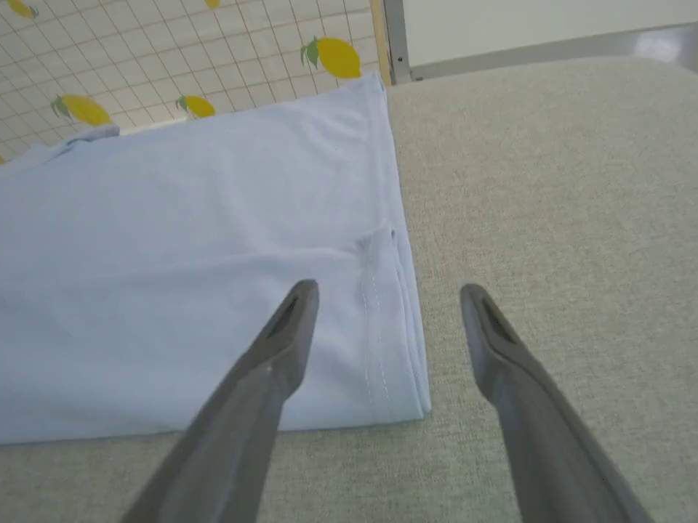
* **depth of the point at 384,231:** 7.9 inches
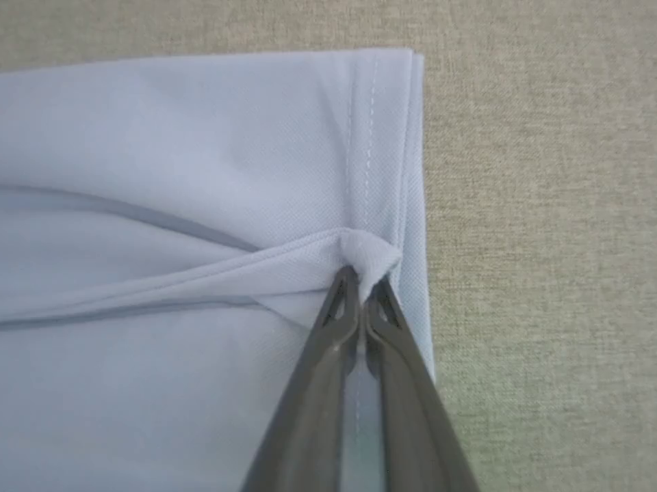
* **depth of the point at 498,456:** 3.9 inches
